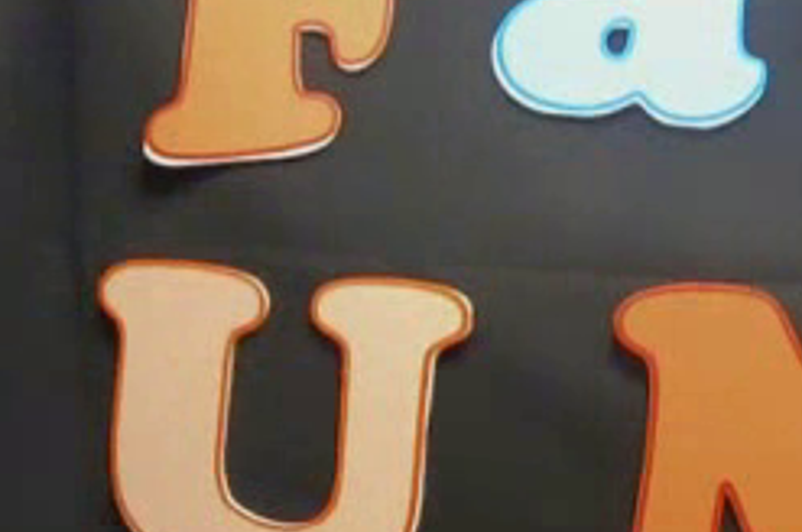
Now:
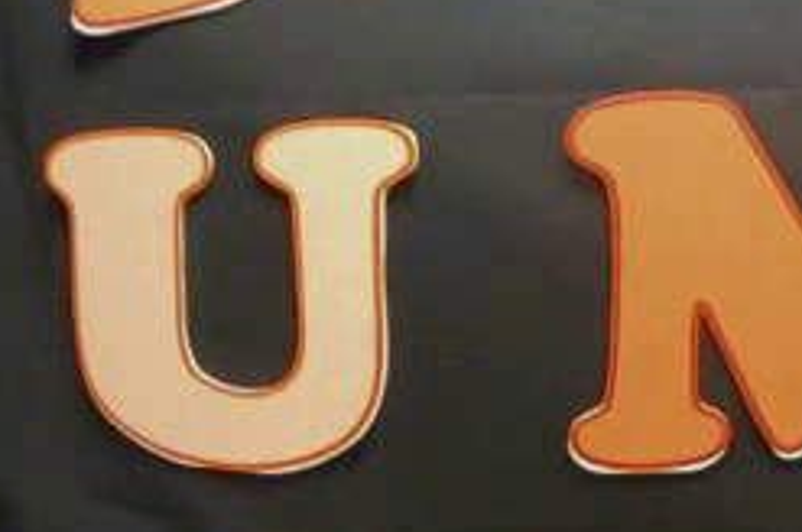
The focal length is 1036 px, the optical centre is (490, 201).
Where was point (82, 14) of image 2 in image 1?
[155, 144]
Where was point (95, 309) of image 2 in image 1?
[135, 431]
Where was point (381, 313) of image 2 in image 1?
[419, 465]
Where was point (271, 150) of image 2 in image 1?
[328, 301]
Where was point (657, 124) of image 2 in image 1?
[702, 315]
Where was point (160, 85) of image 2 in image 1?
[223, 223]
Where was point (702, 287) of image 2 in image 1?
[729, 468]
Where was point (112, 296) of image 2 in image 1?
[153, 420]
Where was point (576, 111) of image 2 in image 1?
[627, 296]
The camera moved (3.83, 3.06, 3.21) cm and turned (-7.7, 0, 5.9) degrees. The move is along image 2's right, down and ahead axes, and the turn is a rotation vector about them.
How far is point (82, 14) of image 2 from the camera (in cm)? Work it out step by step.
Match in image 1: (155, 144)
Lens distortion: too large to triangulate
Depth ≈ 71.2 cm
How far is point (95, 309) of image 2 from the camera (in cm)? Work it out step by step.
Match in image 1: (135, 431)
Lens distortion: too large to triangulate
Depth ≈ 70.2 cm
